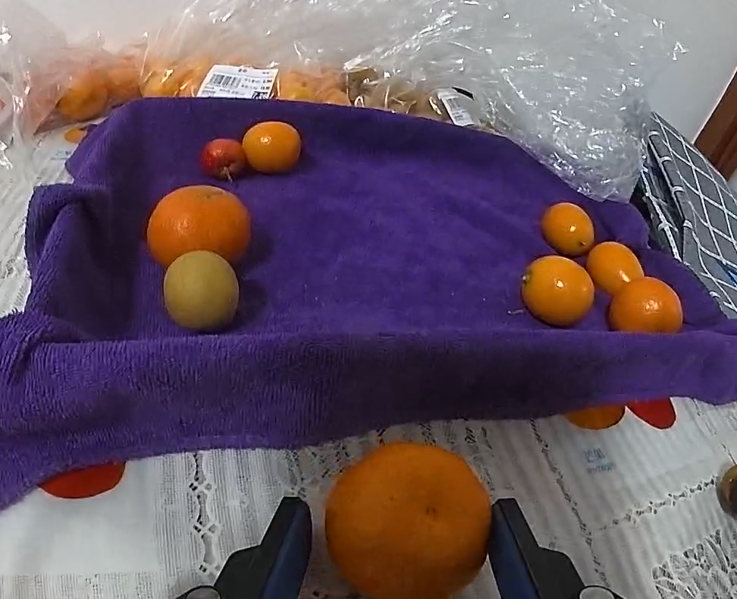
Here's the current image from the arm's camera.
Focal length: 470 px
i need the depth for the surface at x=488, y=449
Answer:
around 15.6 cm
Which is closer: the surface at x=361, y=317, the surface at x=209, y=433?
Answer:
the surface at x=209, y=433
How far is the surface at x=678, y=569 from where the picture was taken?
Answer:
around 12.8 cm
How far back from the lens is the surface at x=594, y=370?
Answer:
around 16.4 cm
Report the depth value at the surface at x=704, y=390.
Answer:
around 20.7 cm
